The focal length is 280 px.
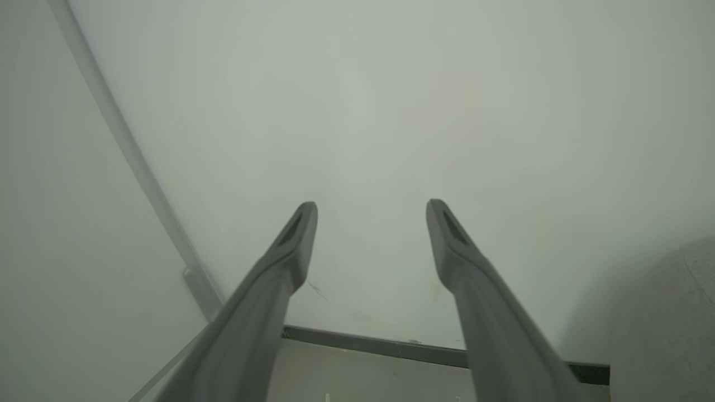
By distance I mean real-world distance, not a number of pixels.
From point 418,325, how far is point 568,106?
415 millimetres

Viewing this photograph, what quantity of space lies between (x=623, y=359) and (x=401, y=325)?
324mm

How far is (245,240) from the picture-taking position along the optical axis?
593 millimetres

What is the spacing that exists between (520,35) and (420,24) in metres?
0.106

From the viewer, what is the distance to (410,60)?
12.91 inches

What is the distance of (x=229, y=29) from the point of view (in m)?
0.397

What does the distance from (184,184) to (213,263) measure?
20.8 cm

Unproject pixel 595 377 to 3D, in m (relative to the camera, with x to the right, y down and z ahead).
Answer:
(0.376, 0.279, 0.408)

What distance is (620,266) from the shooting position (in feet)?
1.096

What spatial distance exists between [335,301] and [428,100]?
0.421 meters

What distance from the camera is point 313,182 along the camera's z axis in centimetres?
46.1

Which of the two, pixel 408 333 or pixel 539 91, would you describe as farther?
pixel 408 333

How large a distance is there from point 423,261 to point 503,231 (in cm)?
12.9

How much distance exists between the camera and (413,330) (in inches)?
20.40

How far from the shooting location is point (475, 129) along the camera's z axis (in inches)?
13.12

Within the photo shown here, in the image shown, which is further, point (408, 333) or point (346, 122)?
point (408, 333)

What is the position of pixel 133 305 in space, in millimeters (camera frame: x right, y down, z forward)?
(-482, 229, 581)

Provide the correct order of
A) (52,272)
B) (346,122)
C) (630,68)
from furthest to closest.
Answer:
(52,272) > (346,122) > (630,68)

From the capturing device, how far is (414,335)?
523 millimetres

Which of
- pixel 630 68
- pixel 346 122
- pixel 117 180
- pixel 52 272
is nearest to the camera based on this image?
pixel 630 68

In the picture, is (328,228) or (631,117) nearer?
(631,117)

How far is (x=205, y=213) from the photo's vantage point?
60.7 centimetres

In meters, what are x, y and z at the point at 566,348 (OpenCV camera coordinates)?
(0.328, 0.232, 0.413)
